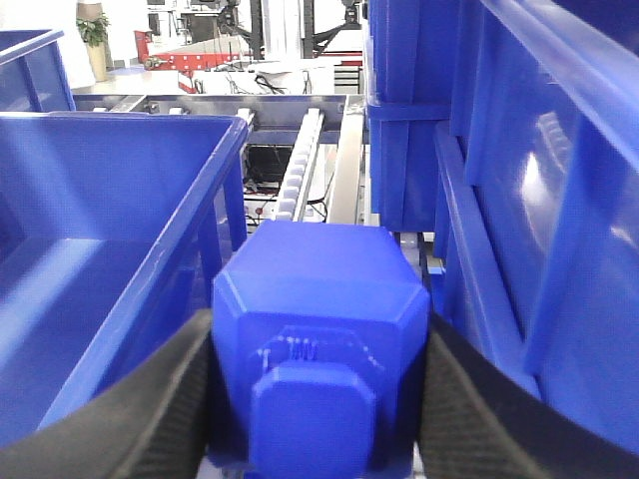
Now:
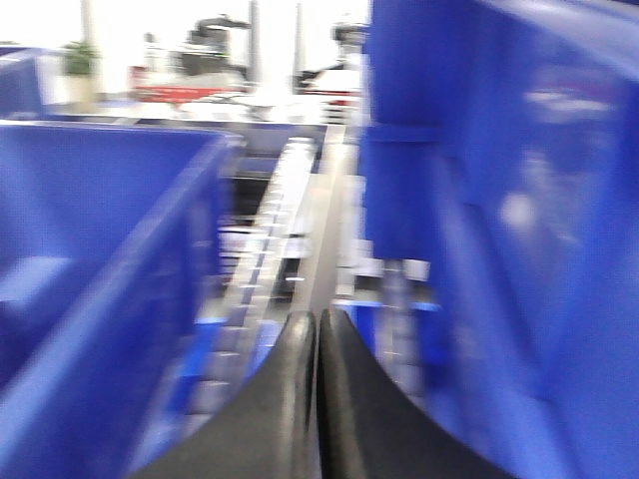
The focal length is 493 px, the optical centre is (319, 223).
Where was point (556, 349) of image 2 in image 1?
[541, 330]
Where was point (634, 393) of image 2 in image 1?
[600, 373]
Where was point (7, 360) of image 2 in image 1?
[51, 336]
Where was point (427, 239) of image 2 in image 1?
[437, 213]
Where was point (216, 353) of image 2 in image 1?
hidden
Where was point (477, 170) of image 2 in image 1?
[480, 154]
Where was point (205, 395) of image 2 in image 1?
hidden
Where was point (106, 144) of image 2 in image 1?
[127, 131]
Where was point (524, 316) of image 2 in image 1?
[518, 297]
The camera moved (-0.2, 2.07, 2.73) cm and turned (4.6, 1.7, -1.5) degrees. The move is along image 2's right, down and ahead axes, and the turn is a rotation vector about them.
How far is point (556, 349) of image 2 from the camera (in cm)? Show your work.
In image 1: (541, 330)
Lens distortion: small
With the camera's turn undone = (541, 330) rotated by (-4.6, -1.7, 1.5) degrees = (525, 376)
Shift in x = 525 − 556 = -31 px
Pixels from centre = 525 − 319 = 206 px
Depth = (focal length × move right − pixels from centre × move ahead) ÷ shift = (493 × (-0.2) − 206 × 2.73) ÷ (-31) = (-98.6 − 562.38) ÷ (-31) = -660.98 ÷ (-31) = 21.3 cm
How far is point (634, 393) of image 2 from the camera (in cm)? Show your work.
In image 1: (600, 373)
Lens distortion: small
With the camera's turn undone = (600, 373) rotated by (-4.6, -1.7, 1.5) degrees = (584, 422)
Shift in x = 584 − 634 = -50 px
Pixels from centre = 584 − 319 = 265 px
Depth = (focal length × move right − pixels from centre × move ahead) ÷ shift = (493 × (-0.2) − 265 × 2.73) ÷ (-50) = (-98.6 − 723.45) ÷ (-50) = -822.05 ÷ (-50) = 16.4 cm
